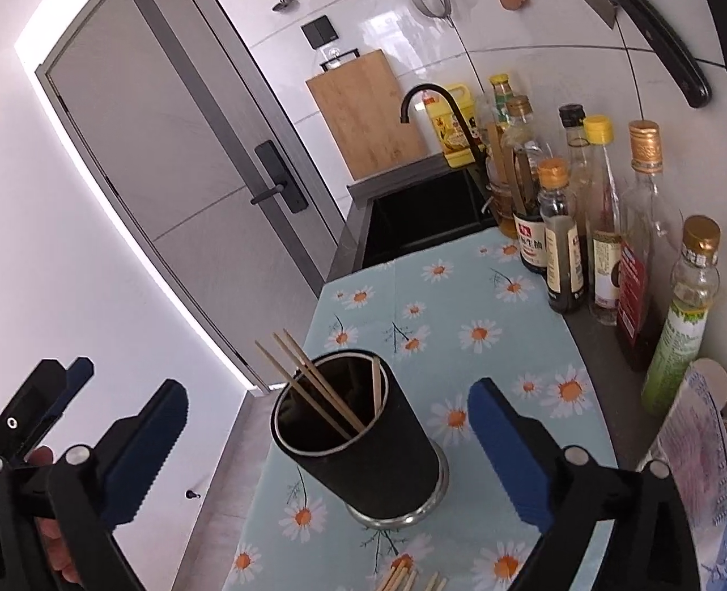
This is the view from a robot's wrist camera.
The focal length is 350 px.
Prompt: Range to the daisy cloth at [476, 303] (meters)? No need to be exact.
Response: About 0.51 m

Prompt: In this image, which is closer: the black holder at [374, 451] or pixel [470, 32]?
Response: The black holder at [374, 451]

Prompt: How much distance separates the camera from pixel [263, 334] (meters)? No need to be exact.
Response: About 1.63 m

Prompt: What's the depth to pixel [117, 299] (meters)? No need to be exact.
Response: About 1.24 m

